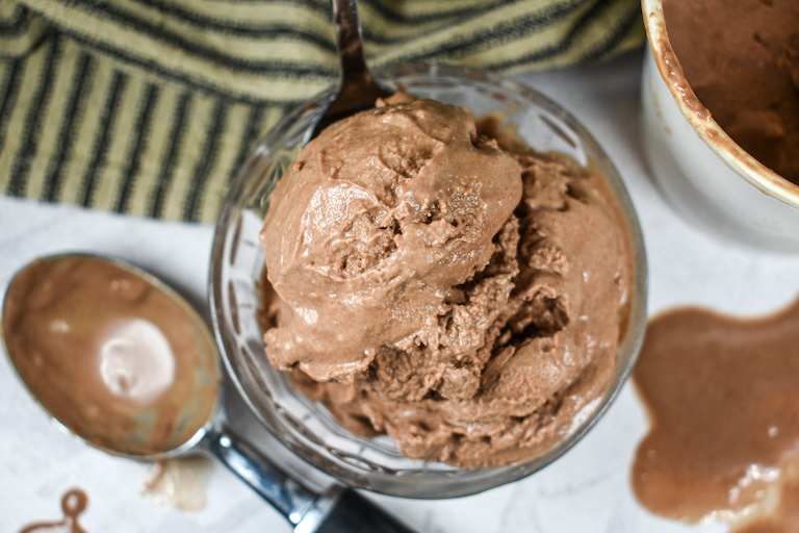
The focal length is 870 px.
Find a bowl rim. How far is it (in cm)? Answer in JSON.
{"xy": [623, 346], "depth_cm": 22.0}
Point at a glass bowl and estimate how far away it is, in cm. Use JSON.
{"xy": [250, 265], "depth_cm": 23.5}
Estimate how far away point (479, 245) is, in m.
0.185
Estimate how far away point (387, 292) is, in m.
0.183
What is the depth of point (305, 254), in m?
0.186
